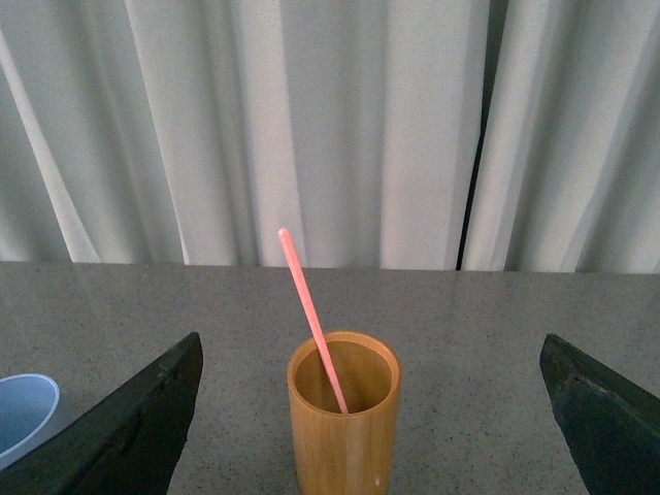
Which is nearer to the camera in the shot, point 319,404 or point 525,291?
point 319,404

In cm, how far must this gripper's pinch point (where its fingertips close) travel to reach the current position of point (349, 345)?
22.4

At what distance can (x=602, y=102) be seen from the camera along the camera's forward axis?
500 millimetres

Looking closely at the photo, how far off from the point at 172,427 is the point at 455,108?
0.514 metres

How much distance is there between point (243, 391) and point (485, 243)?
1.333 ft

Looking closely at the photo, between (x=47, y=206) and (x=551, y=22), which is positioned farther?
(x=47, y=206)

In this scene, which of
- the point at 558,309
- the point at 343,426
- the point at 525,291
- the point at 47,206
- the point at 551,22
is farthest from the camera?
the point at 47,206

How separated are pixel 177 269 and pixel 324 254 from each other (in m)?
0.237

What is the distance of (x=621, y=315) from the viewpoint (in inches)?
21.35

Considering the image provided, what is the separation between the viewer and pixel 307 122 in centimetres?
53.0

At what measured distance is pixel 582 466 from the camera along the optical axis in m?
0.085

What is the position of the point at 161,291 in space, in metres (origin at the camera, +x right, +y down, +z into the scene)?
(-0.251, 0.057, 0.606)

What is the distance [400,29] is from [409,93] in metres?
0.072

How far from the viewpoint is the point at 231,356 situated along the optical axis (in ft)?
1.598

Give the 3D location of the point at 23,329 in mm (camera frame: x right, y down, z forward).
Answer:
(-409, 102, 540)

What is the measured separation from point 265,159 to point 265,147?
17 millimetres

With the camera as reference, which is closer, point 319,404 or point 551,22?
point 319,404

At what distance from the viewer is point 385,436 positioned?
282 mm

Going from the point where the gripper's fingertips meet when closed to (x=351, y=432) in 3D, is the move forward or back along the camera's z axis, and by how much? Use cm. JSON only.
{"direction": "forward", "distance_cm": 16.2}

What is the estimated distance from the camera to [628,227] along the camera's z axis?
2.013ft

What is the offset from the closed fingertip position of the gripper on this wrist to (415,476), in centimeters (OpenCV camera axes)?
(6.5, 17.1, 25.2)

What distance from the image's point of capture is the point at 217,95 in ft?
1.798

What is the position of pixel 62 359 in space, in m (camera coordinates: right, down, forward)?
(-0.323, 0.128, 0.489)

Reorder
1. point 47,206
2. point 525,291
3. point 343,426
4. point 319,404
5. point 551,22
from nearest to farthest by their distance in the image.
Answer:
point 343,426
point 319,404
point 551,22
point 525,291
point 47,206

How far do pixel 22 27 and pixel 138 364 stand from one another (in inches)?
16.52

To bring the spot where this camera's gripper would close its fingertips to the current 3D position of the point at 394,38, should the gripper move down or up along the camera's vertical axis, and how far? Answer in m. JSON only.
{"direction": "up", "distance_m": 0.275}

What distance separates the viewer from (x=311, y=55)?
489 millimetres
